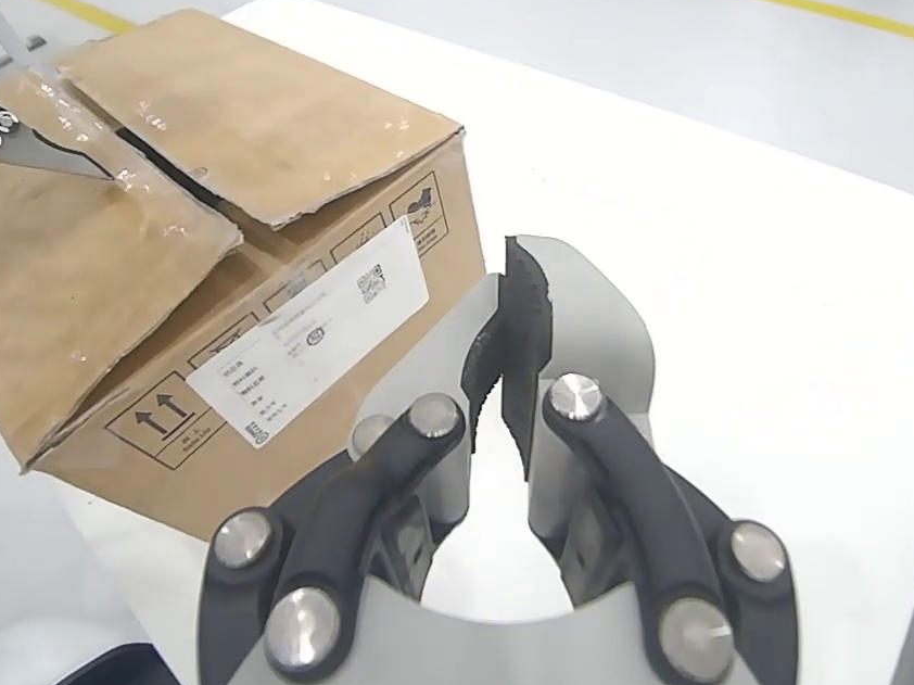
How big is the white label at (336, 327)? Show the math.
True span: about 12.5 cm
Endpoints: (220, 415), (420, 265)
Span in pixels = sqrt((420 - 220)^2 + (415 - 265)^2) = 250 px
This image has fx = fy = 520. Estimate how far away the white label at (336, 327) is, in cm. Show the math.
Distance = focal length * true span / span in pixels = 520 * 12.5 / 250 = 26.0 cm
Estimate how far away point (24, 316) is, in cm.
22.5
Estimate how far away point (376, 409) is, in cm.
9.2
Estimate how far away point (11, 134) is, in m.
0.226
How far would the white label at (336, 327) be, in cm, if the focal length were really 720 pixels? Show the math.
Distance = focal length * true span / span in pixels = 720 * 12.5 / 250 = 36.0 cm
